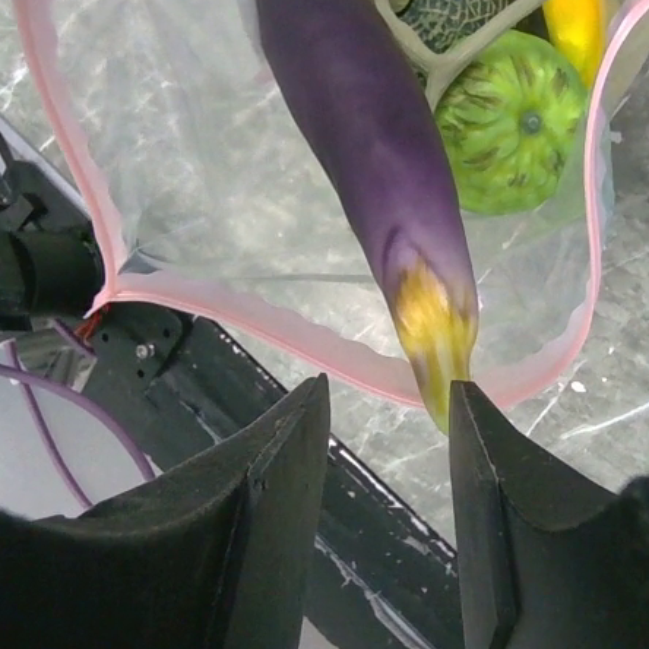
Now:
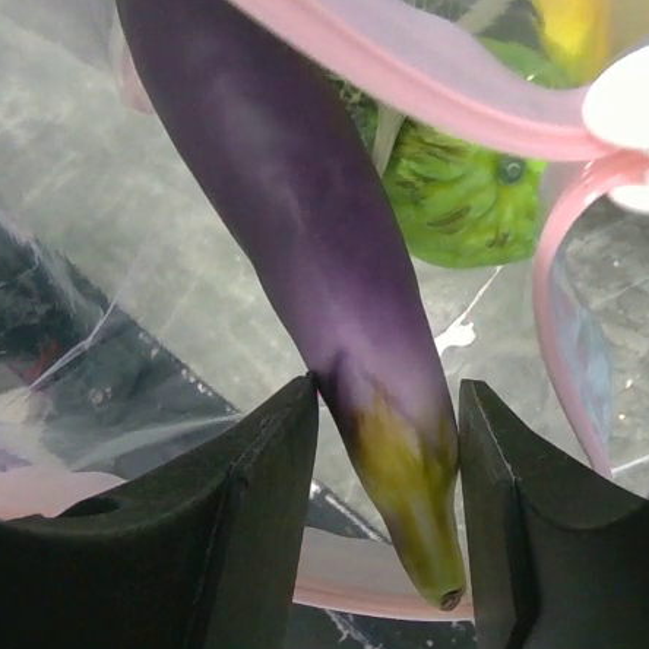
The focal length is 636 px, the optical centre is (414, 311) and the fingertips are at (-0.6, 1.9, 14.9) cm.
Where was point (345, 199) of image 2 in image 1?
[414, 125]
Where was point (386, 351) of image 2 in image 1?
[430, 230]
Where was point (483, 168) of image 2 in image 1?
[510, 117]
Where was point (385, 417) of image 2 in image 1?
[423, 275]
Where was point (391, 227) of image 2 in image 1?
[439, 150]
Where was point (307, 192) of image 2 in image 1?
[389, 117]
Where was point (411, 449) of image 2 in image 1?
[441, 300]
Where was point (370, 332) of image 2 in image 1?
[420, 216]
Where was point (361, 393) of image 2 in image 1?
[407, 257]
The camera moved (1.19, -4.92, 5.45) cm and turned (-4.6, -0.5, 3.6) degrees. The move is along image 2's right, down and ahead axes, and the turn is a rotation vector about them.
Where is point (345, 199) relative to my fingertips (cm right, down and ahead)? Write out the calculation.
In image 1: (414, 125)
Lens distortion: small
Corrected for the turn = (414, 125) rotated by (4.6, 0.5, -3.6) degrees = (406, 68)
Parallax in y = 68 − 199 = -131 px
Pixels from centre = 68 − 311 = -243 px
Depth = (focal length × move down − pixels from centre × move ahead) / parallax = (636 × (-4.92) − (-243) × 5.45) / (-131) = (-3129.12 − (-1324.35)) / (-131) = -1804.77 / (-131) = 13.8 cm
Right of the camera = (x − centre x) × depth / focal length = (345 − 414) × 13.8 / 636 = -1.5 cm
Down from the camera = (y − centre y) × depth / focal length = (199 − 311) × 13.8 / 636 = -2.4 cm
Offset = (right, down, depth) − fingertips = (-1.5, -2.4, 13.8) − (-0.6, 1.9, 14.9) = (-0.9, -4.3, -1.1) cm
Between the fingers? no
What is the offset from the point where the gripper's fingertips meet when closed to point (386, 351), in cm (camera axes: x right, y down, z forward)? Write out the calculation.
In image 1: (430, 230)
Lens distortion: small
Corrected for the turn = (430, 230) rotated by (4.6, 0.5, -3.6) degrees = (429, 176)
Parallax in y = 176 − 351 = -175 px
Pixels from centre = 176 − 311 = -135 px
Depth = (focal length × move down − pixels from centre × move ahead) / parallax = (636 × (-4.92) − (-135) × 5.45) / (-175) = (-3129.12 − (-735.75)) / (-175) = -2393.37 / (-175) = 13.7 cm
Right of the camera = (x − centre x) × depth / focal length = (386 − 414) × 13.7 / 636 = -0.6 cm
Down from the camera = (y − centre y) × depth / focal length = (351 − 311) × 13.7 / 636 = 0.9 cm
Offset = (right, down, depth) − fingertips = (-0.6, 0.9, 13.7) − (-0.6, 1.9, 14.9) = (0.0, -1.0, -1.2) cm
Between the fingers? maybe
